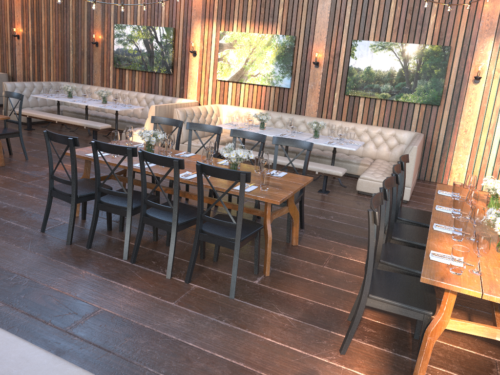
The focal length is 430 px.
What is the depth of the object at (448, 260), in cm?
270.2
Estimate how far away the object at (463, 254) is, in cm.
252.2
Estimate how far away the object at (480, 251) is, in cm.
253.9
